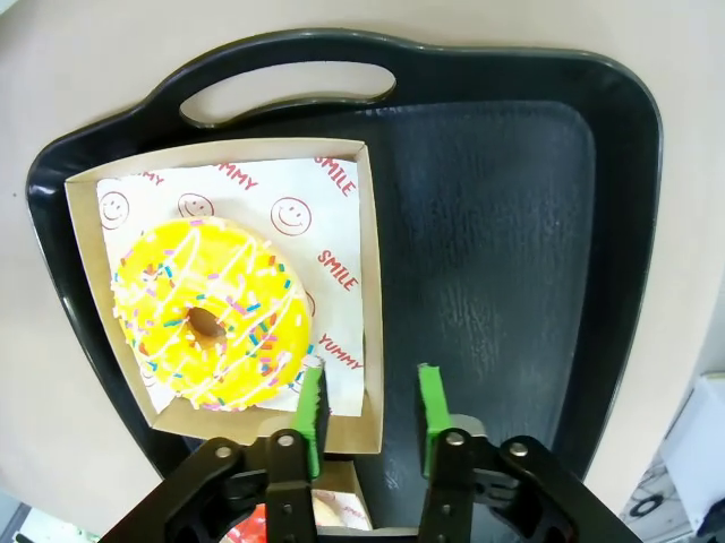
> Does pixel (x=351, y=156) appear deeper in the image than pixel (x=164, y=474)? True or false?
False
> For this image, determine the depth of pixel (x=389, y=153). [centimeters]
Roughly 15.8 cm
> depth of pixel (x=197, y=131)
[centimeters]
Roughly 15.6 cm
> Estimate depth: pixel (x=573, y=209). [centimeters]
Roughly 16.1 cm
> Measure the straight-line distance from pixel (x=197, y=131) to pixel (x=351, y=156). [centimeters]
Roughly 6.8 cm
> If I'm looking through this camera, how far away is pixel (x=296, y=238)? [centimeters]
Roughly 15.8 cm
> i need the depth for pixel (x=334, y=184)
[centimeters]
Roughly 15.2 cm
